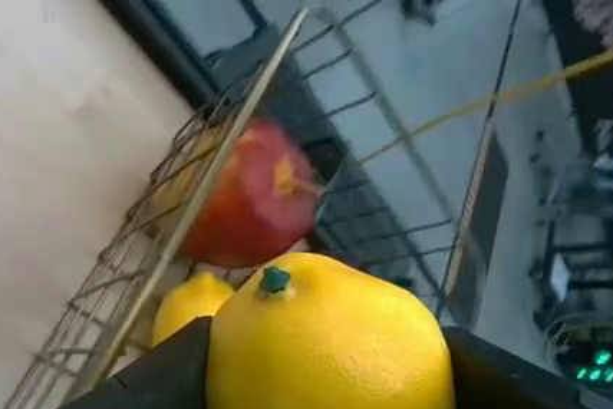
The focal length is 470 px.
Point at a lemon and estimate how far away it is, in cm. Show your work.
Location: (198, 296)
Endpoints: (153, 327), (224, 281)
Apparent size = sqrt((224 - 153)^2 + (327 - 281)^2) = 85 px
True size: about 4.6 cm
Distance from the camera = focal length * true size / apparent size = 470 * 4.6 / 85 = 25.4 cm
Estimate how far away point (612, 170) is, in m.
4.46
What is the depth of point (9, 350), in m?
0.21
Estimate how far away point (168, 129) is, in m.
0.28
